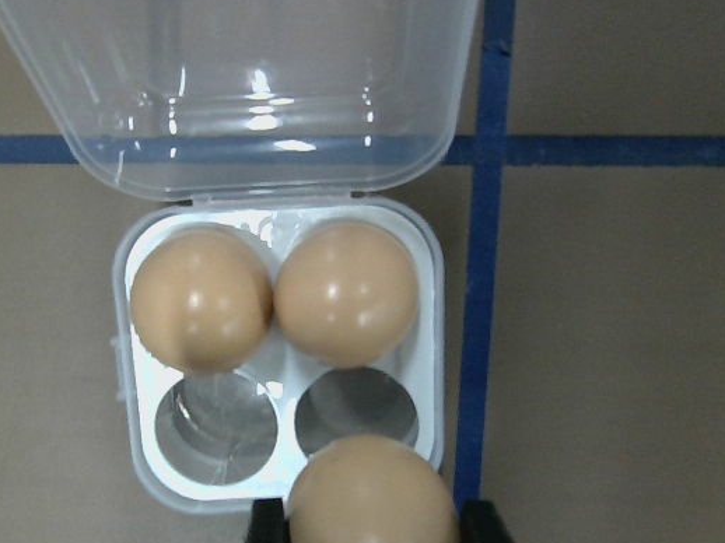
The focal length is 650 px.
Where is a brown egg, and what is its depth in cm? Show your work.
Location: (200, 293)
Edges: (200, 228), (200, 372)
Apparent size = 372 - 228 = 144 px
True size ≈ 4.2 cm
Distance = focal length * true size / apparent size = 650 * 4.2 / 144 = 19.0 cm
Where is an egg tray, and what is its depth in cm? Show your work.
Location: (223, 441)
Edges: (117, 361), (443, 348)
Apparent size = sqrt((443 - 117)^2 + (361 - 348)^2) = 326 px
True size ≈ 10.4 cm
Distance = focal length * true size / apparent size = 650 * 10.4 / 326 = 20.7 cm
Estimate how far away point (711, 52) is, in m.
0.21
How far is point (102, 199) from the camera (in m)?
0.23
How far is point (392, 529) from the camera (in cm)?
13.7
